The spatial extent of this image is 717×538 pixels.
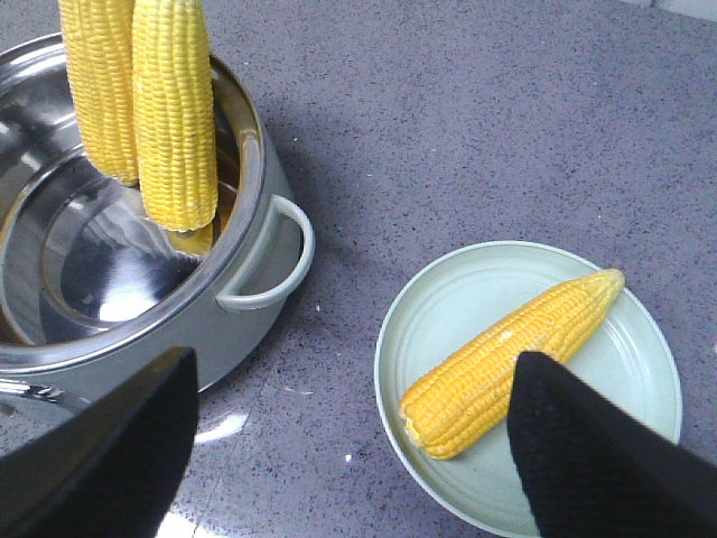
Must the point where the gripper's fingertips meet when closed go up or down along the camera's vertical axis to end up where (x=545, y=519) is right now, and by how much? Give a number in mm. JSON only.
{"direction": "down", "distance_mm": 19}

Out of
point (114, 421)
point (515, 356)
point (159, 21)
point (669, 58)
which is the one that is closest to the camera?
point (114, 421)

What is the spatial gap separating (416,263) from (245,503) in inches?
8.21

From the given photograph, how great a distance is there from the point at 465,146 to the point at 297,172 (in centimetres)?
14.8

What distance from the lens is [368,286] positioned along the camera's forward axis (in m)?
0.43

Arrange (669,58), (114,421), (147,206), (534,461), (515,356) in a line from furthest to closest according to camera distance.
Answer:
1. (669,58)
2. (147,206)
3. (515,356)
4. (534,461)
5. (114,421)

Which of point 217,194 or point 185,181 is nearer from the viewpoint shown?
point 185,181

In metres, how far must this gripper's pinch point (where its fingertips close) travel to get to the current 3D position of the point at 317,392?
0.29

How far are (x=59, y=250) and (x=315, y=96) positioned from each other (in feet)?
0.83

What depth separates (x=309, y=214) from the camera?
463 millimetres

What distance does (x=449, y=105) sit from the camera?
0.51 metres

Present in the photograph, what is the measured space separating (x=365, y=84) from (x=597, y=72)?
0.701ft

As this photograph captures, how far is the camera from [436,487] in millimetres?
345

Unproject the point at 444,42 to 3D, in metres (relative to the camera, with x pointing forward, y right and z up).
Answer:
(0.544, 0.082, 0.203)

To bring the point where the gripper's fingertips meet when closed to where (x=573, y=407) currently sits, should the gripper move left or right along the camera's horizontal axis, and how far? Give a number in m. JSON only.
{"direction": "right", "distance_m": 0.035}

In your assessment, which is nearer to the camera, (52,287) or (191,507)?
(191,507)

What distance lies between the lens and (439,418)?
338 millimetres

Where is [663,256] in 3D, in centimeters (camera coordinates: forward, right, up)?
(43.1, 23.3, -0.4)

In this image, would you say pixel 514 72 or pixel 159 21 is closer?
pixel 159 21

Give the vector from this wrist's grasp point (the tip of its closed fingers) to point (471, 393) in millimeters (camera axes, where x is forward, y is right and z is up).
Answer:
(220, 68, -57)

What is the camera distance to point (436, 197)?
46.5cm

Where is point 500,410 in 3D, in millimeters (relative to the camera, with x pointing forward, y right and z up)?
(343, 86, -98)

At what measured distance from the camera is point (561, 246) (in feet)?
1.44

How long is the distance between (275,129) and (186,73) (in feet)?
0.59

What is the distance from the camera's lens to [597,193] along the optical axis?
0.46 m

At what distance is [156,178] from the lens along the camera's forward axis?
35.8 centimetres

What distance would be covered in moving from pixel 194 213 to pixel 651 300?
33.5 centimetres
